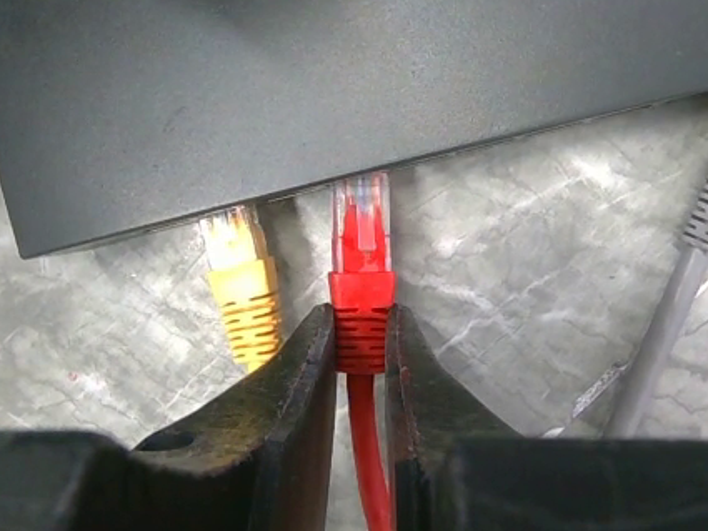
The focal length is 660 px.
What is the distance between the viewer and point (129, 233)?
14.3cm

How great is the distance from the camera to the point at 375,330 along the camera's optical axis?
138 millimetres

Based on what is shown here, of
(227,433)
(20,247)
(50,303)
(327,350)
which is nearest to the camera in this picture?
(227,433)

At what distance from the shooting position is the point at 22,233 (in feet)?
0.465

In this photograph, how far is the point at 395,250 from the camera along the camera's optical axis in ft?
0.517

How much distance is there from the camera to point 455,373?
0.159 meters

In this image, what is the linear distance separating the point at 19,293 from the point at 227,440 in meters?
0.122

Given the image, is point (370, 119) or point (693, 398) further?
point (693, 398)

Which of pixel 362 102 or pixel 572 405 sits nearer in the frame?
pixel 362 102

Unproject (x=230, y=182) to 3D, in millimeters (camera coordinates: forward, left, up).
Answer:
(134, 25, 17)

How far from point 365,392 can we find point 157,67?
8.0 centimetres

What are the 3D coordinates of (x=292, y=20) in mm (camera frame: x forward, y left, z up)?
(127, 12, 48)

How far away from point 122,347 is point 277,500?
0.375ft

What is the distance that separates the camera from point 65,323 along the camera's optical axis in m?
0.173

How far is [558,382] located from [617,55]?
77mm

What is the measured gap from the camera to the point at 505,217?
0.500ft

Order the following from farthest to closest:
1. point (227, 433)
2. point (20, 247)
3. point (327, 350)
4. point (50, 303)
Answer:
point (50, 303) → point (20, 247) → point (327, 350) → point (227, 433)

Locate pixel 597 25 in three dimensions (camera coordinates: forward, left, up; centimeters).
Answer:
(12.0, -4.6, 4.5)

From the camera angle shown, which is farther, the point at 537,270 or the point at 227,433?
the point at 537,270

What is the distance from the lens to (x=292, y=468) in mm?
79

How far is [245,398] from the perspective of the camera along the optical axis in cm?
9.3

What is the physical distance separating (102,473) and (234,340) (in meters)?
0.113

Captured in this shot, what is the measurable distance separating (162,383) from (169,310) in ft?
0.063
